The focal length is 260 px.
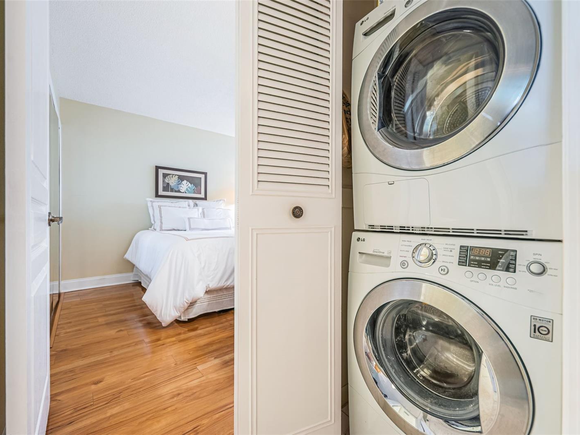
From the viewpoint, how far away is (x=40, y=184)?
0.97 m

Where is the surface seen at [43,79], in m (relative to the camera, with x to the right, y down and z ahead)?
(-0.94, -0.53, 1.04)

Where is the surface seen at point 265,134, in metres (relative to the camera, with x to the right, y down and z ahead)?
(-0.09, -0.31, 0.96)

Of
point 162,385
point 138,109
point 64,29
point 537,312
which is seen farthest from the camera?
point 138,109

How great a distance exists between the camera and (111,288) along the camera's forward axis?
3414 millimetres

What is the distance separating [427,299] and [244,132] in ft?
2.66

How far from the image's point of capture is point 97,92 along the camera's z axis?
3167 mm

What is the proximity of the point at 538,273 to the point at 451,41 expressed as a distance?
737 millimetres

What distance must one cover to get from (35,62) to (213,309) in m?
2.10

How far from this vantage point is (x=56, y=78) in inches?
111

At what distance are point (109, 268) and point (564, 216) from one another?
435cm

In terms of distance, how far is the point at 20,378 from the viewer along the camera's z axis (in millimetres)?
683

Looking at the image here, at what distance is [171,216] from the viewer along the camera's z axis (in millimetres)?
3649

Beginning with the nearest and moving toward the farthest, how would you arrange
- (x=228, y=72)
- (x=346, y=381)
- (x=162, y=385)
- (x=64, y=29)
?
1. (x=346, y=381)
2. (x=162, y=385)
3. (x=64, y=29)
4. (x=228, y=72)

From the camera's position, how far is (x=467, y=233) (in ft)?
2.38

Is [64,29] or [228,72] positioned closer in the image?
[64,29]

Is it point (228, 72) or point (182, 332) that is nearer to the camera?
point (182, 332)

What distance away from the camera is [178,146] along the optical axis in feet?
13.7

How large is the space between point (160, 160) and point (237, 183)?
11.8 feet

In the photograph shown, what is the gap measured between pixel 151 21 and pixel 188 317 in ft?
7.87

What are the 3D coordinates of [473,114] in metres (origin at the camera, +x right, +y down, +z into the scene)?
(0.54, -0.30, 0.73)

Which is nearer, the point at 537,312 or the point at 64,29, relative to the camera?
the point at 537,312

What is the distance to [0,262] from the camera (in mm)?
739
